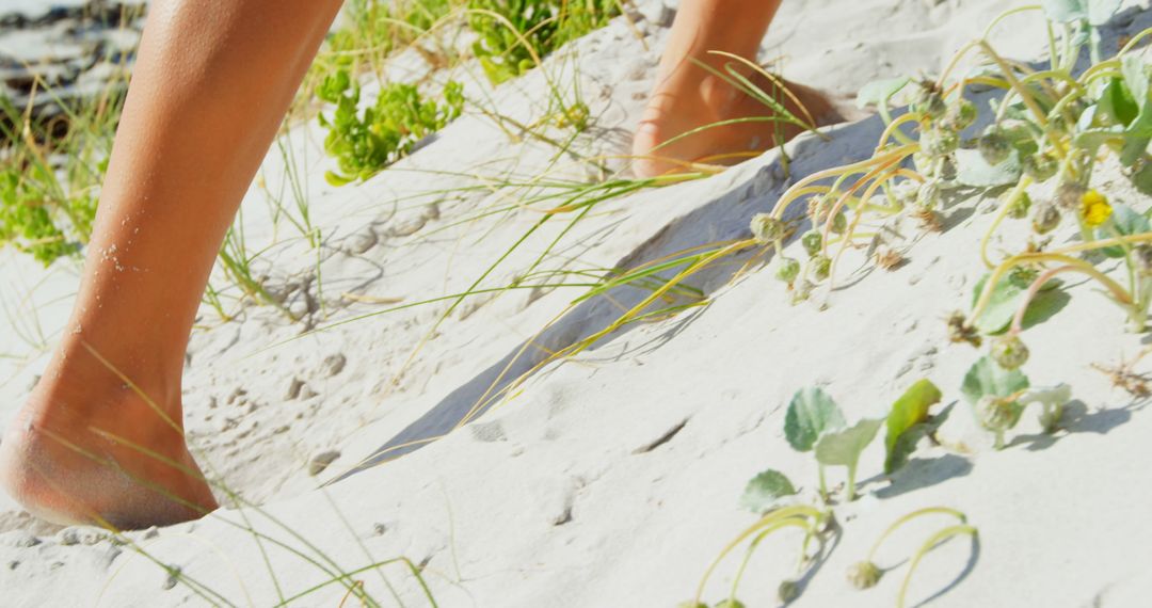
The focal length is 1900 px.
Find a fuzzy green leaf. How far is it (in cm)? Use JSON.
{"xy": [1011, 303], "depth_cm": 130.4}
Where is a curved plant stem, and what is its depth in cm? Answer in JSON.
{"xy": [1051, 258], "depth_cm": 128.8}
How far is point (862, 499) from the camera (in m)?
1.25
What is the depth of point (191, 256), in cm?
158.9
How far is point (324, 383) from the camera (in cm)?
190.0
